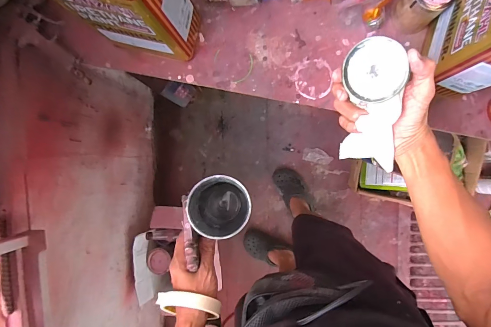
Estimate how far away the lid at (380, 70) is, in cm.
37.6
